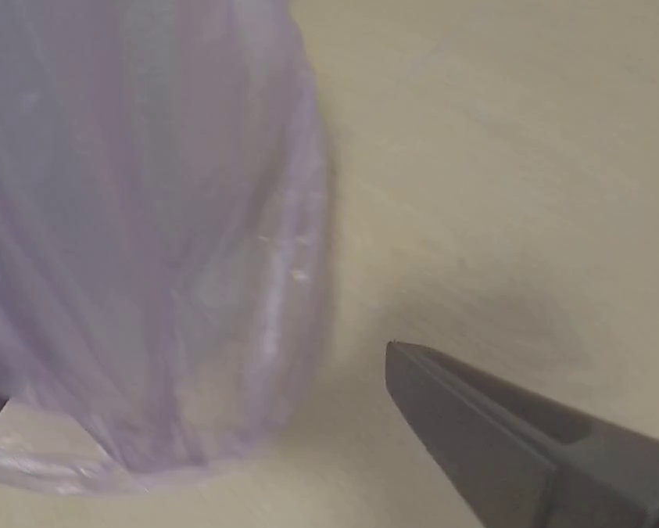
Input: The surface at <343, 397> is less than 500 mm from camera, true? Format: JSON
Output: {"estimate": true}
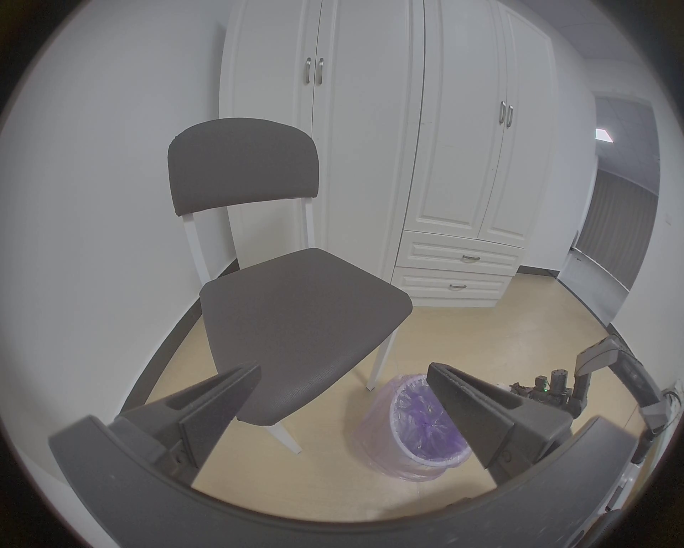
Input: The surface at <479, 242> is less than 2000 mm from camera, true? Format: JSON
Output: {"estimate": true}
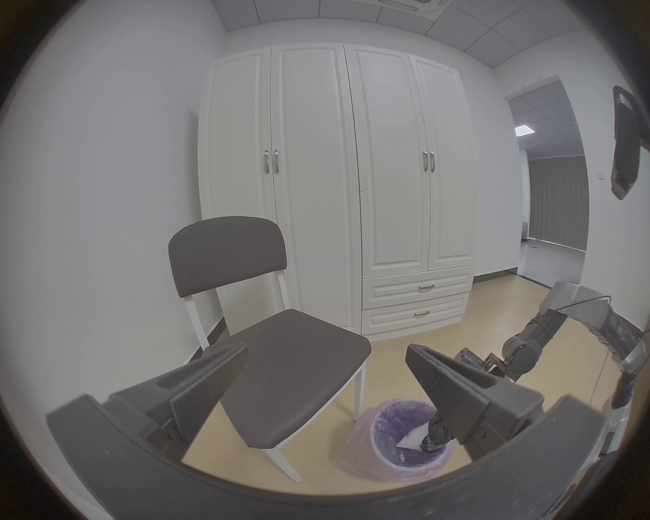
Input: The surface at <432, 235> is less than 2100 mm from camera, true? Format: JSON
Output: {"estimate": true}
